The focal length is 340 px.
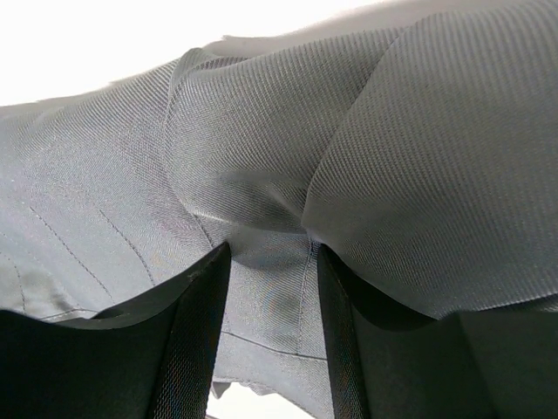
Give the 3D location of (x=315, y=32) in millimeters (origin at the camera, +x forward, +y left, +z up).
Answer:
(98, -8, 50)

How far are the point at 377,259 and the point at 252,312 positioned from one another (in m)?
0.077

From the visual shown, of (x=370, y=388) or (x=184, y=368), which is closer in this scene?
(x=370, y=388)

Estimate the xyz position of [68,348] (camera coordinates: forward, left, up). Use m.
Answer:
(0.045, 0.029, -0.019)

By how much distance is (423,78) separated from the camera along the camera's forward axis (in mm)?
91

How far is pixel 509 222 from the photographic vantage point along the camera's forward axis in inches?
3.74

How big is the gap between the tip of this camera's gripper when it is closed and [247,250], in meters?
0.011

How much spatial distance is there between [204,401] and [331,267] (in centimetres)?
5.7

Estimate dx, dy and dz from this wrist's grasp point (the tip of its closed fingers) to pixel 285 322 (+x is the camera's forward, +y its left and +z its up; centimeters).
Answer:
(1.6, -0.5, -3.7)

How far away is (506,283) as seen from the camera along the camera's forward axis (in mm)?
102

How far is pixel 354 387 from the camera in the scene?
0.070m

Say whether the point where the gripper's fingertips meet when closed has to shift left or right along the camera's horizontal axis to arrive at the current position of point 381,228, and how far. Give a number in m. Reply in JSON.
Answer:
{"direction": "right", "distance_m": 0.038}

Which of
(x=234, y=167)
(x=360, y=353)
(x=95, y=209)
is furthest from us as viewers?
(x=95, y=209)

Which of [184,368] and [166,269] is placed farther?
[166,269]

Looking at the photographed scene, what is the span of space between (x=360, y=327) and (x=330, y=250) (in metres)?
0.070

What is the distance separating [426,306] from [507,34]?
84mm

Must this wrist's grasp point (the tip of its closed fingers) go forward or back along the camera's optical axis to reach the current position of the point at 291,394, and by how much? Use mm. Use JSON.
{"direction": "forward", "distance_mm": 43}

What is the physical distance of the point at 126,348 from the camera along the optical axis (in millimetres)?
54

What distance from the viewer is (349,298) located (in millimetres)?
87

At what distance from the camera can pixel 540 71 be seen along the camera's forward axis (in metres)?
0.080

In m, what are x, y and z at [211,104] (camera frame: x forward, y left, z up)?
(0.121, 0.027, 0.036)

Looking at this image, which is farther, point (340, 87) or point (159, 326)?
point (340, 87)

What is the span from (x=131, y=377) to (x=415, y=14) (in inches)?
4.10

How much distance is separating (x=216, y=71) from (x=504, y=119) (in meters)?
0.089

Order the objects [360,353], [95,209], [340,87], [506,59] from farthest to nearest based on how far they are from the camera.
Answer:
[95,209] > [340,87] > [506,59] > [360,353]

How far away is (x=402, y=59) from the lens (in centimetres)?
9.0

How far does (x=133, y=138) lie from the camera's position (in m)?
0.143
